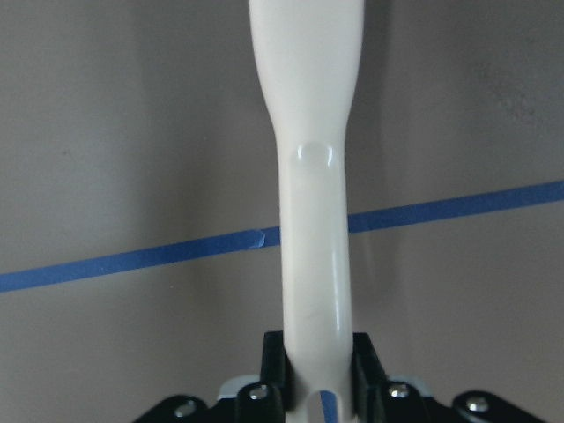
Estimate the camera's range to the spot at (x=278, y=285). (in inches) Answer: Around 8.4 inches.
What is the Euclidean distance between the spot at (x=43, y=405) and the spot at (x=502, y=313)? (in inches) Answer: Straight line: 10.3 inches.
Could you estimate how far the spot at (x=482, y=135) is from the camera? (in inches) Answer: Approximately 7.6 inches.
